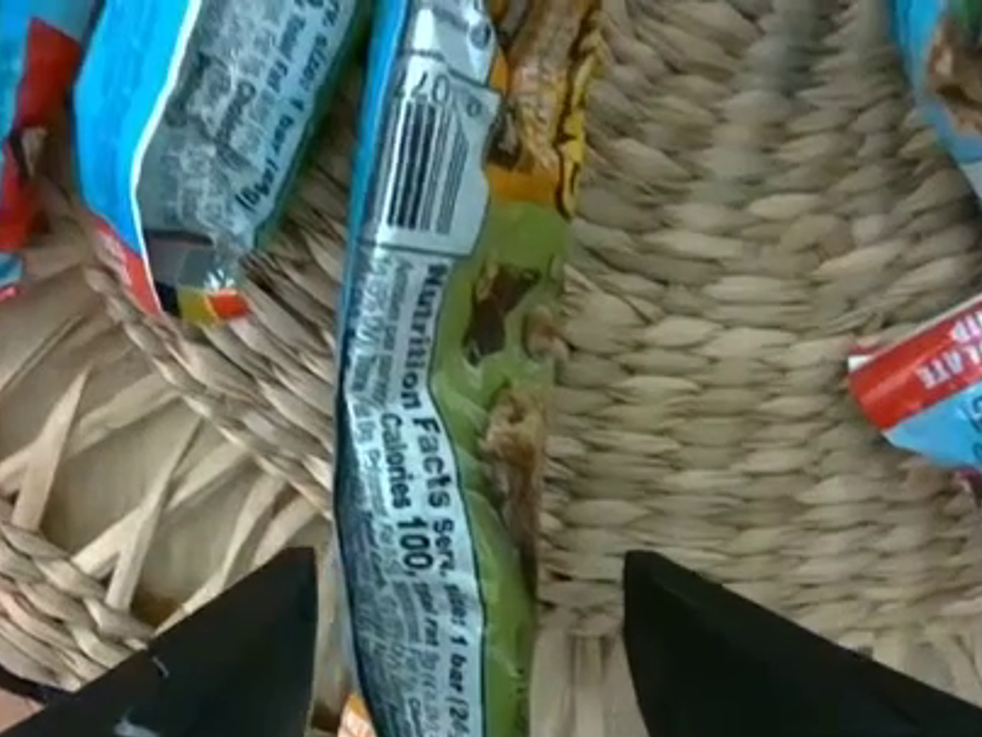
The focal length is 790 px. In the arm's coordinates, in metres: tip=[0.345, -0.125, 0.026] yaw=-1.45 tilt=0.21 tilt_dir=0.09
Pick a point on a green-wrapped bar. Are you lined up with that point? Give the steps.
Green-wrapped bar: pixel (436, 417)
Going straight down, the gripper lands at: (470, 583)
Gap right in the image: about -0.005 m
Gap up in the image: about 0.025 m
Image right, in the arm's axes = (cos(yaw), sin(yaw)) = (cos(-1.45), sin(-1.45)) = (0.121, -0.993)
Image up, in the arm's axes = (-sin(yaw), cos(yaw)) = (0.993, 0.121)
Move = gap right * image right + gap up * image up = -0.005 * (0.121, -0.993) + 0.025 * (0.993, 0.121) = (0.024, 0.008) m
Goal = tip + move = (0.345, -0.125) + (0.024, 0.008) = (0.369, -0.117) m
Length of the move = sqrt(0.024^2 + 0.008^2) = 0.025 m
Lined up (within 0.02 m)? 0.025 >= 0.02, so no
